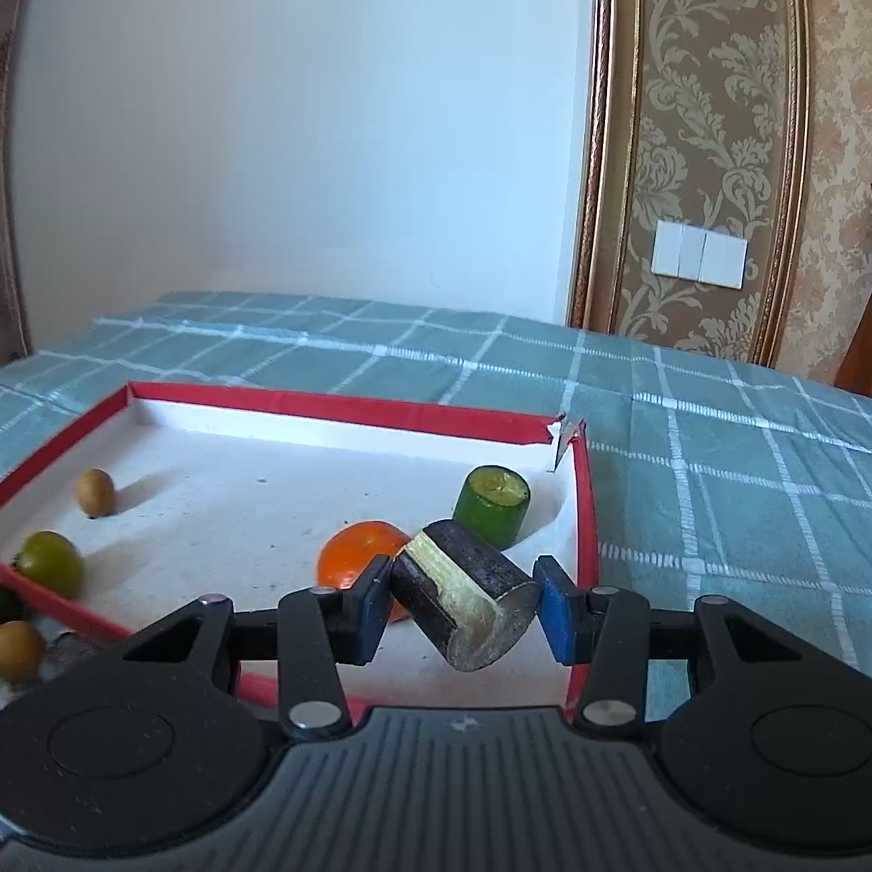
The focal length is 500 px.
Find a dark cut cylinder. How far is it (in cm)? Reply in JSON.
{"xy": [466, 594], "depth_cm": 11.8}
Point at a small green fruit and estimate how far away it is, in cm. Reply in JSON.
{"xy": [49, 558], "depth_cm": 16.5}
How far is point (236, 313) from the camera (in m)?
0.578
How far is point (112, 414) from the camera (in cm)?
29.6
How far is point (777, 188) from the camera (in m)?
0.654
